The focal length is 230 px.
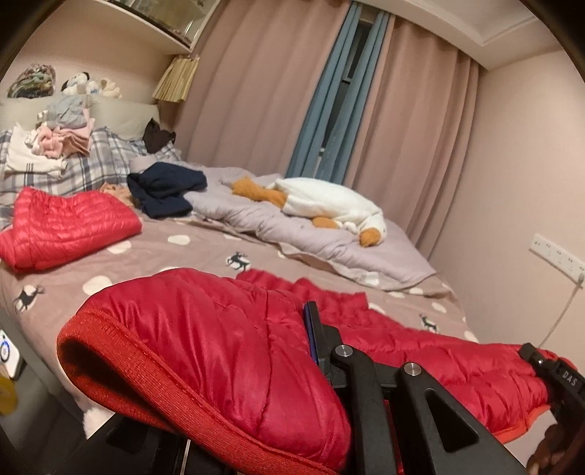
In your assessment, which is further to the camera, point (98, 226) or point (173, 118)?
point (173, 118)

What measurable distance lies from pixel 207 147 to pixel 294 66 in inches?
35.76

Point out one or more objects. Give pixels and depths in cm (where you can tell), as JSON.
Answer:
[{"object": "grey duvet", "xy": [299, 233], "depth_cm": 76.9}, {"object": "ribbed cuff", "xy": [120, 361]}, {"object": "bed", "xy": [205, 252], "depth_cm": 60.7}]

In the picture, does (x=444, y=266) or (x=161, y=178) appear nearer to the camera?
(x=161, y=178)

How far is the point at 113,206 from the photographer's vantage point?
49.2cm

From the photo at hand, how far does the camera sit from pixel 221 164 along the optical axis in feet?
5.158

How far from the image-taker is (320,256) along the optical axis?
0.774 m

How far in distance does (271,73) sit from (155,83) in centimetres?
98.0

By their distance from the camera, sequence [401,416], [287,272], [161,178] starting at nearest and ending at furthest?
[401,416]
[287,272]
[161,178]

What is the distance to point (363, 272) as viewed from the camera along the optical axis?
0.761 metres

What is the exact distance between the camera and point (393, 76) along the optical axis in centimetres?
116.4

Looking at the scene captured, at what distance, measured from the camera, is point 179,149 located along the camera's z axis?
1532 millimetres

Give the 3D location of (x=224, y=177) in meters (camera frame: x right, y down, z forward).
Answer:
(-0.394, -0.429, 1.249)

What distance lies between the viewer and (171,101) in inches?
49.63

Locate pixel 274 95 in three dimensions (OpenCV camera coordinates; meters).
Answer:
(-0.122, -1.123, 1.354)

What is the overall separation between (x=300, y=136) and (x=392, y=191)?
766mm

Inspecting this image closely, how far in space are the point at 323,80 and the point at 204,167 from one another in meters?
1.036

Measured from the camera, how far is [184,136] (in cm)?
149.4
